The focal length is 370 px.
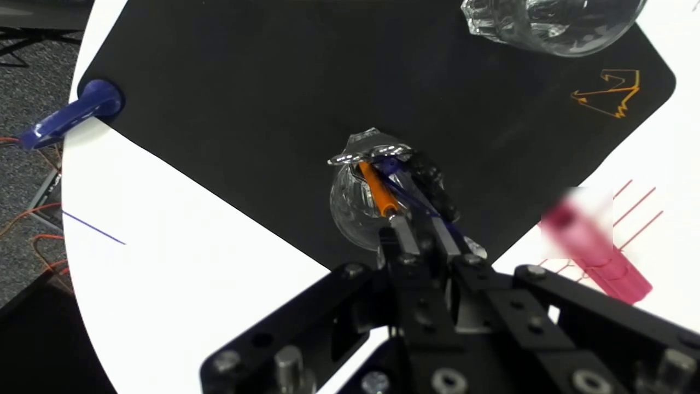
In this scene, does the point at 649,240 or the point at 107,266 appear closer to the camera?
the point at 107,266

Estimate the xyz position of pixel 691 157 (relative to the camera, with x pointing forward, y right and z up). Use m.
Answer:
(0.394, 0.365, 0.041)

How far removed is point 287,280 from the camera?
16.46 inches

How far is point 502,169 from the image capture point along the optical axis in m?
0.382

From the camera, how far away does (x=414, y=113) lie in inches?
13.91

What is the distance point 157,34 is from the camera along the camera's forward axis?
31.2cm

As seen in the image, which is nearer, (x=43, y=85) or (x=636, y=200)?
(x=636, y=200)

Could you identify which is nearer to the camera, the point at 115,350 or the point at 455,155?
the point at 455,155

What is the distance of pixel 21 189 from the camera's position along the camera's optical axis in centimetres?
111.6

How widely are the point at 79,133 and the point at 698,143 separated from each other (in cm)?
60.9

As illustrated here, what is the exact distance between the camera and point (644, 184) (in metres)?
0.402

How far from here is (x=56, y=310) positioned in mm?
1162

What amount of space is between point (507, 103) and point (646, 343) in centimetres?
30.3

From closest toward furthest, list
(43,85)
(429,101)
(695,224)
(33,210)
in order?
1. (429,101)
2. (695,224)
3. (43,85)
4. (33,210)

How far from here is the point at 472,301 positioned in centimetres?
11.1

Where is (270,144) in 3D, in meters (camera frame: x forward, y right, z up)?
(0.355, -0.070, 0.050)

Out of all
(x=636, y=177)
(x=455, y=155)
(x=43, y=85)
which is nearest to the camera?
(x=455, y=155)

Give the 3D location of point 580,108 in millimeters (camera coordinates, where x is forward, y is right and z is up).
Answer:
(363, 229, 86)

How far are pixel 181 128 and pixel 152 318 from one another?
0.743ft

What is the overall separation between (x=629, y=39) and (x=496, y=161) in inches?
6.14

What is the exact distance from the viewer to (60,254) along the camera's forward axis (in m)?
1.206

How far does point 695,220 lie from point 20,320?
148.8 cm

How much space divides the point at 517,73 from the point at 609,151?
0.136 metres
